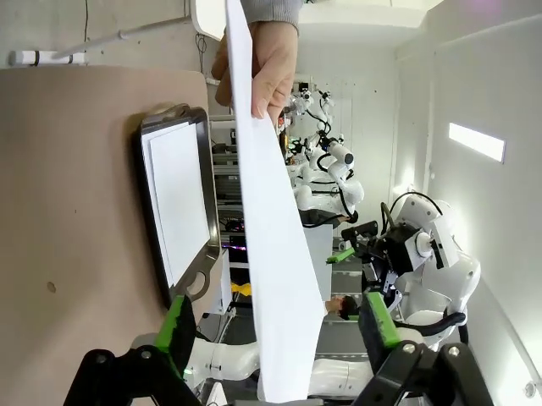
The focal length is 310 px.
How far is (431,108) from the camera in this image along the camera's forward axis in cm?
342.9

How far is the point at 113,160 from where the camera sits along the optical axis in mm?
396

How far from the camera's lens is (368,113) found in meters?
4.802

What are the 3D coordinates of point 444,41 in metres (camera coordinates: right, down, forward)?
(2.054, -1.945, 2.824)

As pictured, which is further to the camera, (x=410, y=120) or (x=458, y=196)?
(x=410, y=120)

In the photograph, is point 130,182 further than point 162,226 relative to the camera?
No

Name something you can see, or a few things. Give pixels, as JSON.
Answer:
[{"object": "sheet", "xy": [271, 255]}]

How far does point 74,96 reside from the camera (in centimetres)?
30.3

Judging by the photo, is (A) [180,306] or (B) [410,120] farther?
(B) [410,120]

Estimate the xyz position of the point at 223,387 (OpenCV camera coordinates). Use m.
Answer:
(-0.227, 0.879, 1.278)

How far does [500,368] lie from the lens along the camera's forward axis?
66.07 inches

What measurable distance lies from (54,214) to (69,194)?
0.033 meters

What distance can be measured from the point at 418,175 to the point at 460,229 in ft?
4.633

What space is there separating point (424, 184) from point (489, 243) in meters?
1.736

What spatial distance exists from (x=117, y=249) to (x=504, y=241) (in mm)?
2666

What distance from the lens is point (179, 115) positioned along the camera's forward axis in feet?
1.910

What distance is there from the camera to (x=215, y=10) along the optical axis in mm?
783

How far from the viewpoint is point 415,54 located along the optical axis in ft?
12.327
